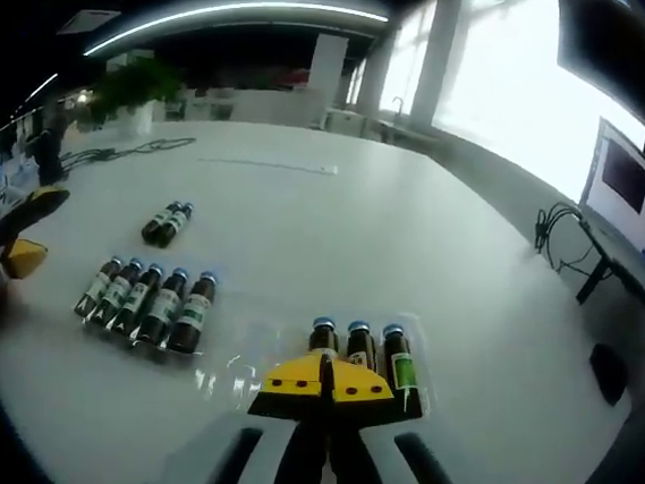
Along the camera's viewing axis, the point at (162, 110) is 117.8 in out.
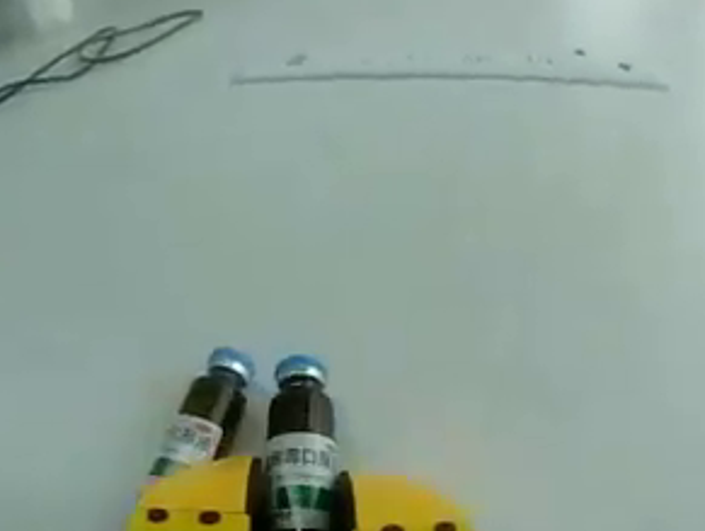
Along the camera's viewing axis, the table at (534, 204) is 8.1 in out.
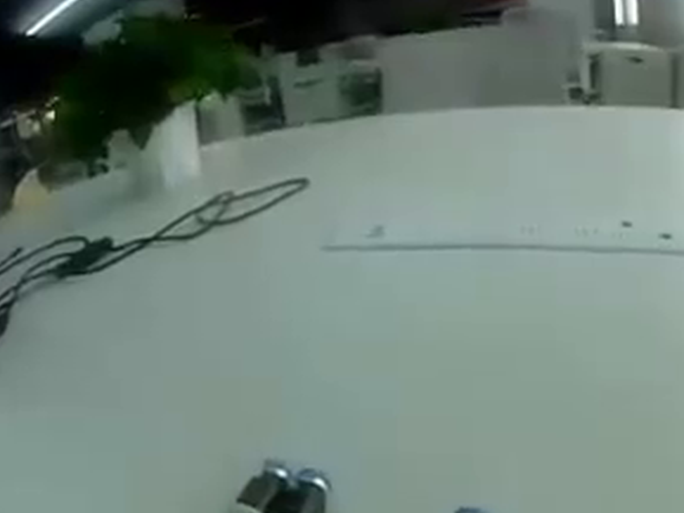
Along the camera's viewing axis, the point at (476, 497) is 6.5 in out.
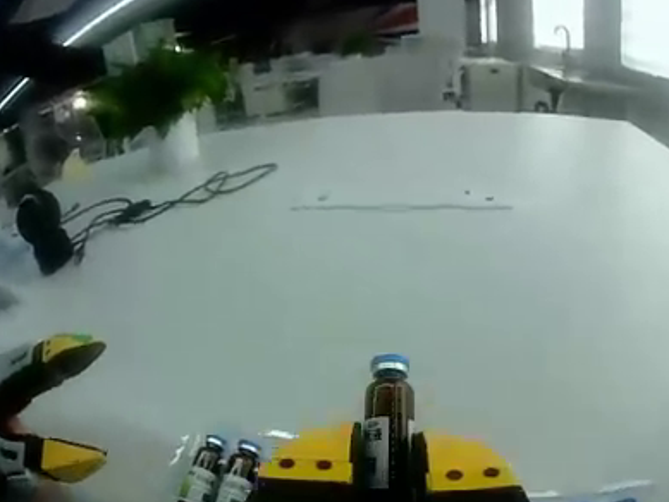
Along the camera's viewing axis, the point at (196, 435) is 8.7 in out.
